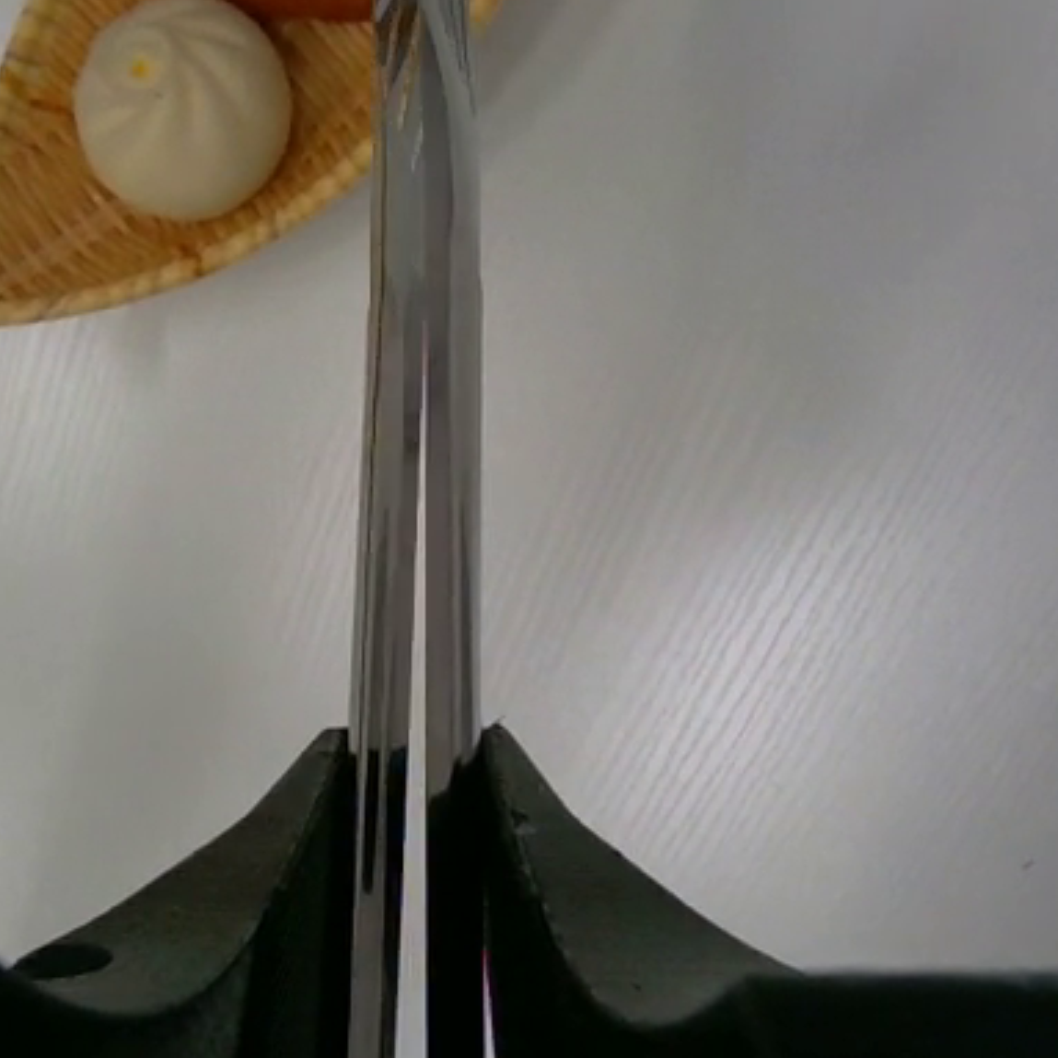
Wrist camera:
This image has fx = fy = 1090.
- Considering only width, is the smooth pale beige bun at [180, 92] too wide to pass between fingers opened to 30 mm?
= Yep
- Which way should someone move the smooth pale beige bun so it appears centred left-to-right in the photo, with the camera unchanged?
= right
